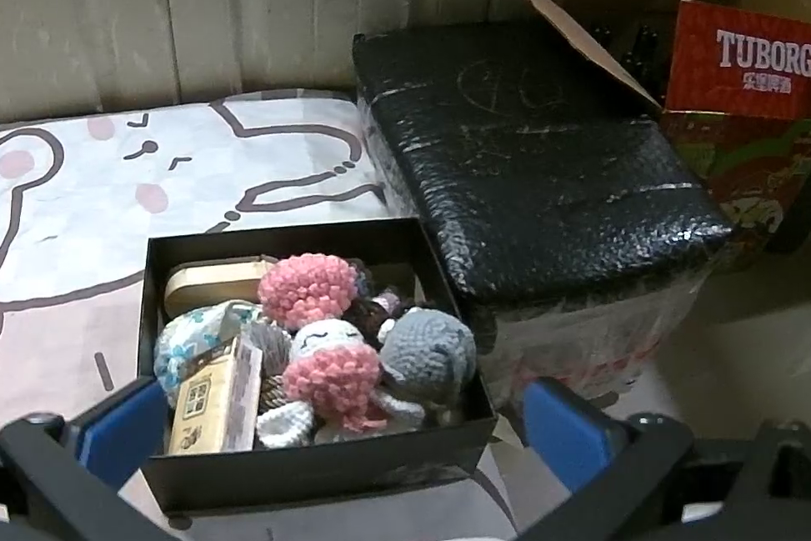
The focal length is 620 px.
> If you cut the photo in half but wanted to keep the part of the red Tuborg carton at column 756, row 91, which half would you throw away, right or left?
left
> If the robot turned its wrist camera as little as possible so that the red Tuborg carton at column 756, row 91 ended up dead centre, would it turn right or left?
right
